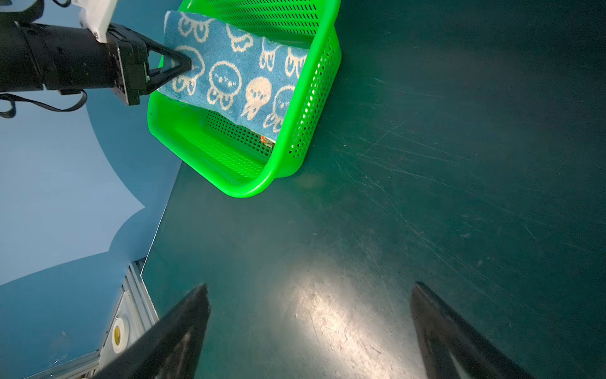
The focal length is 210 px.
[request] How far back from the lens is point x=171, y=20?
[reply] Approx. 30.9cm
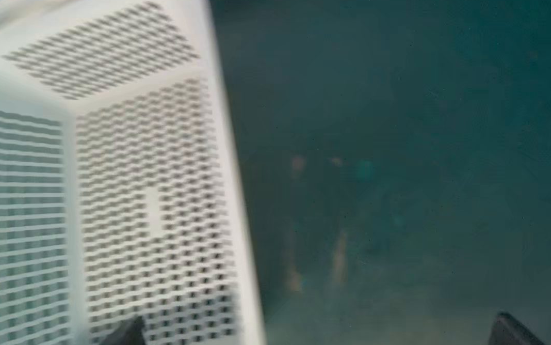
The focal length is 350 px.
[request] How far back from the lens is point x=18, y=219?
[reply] Approx. 37.1cm
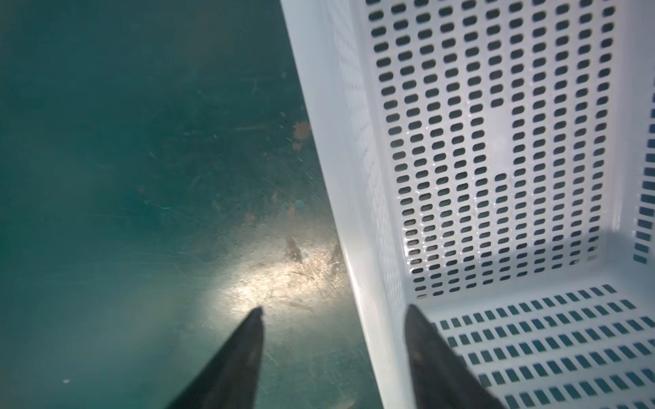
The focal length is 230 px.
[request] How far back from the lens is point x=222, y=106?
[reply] Approx. 18.0cm
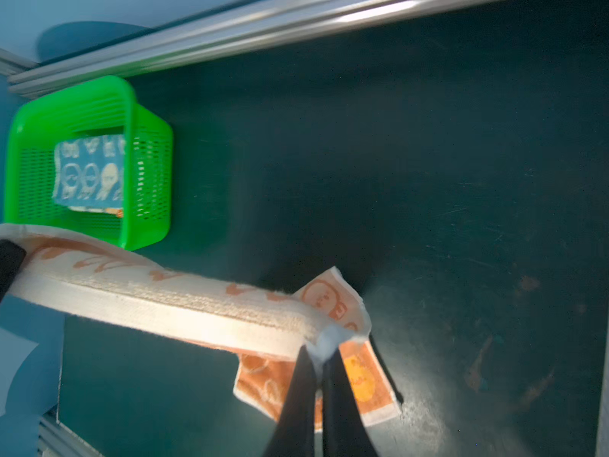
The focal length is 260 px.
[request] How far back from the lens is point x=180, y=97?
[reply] Approx. 44.8cm
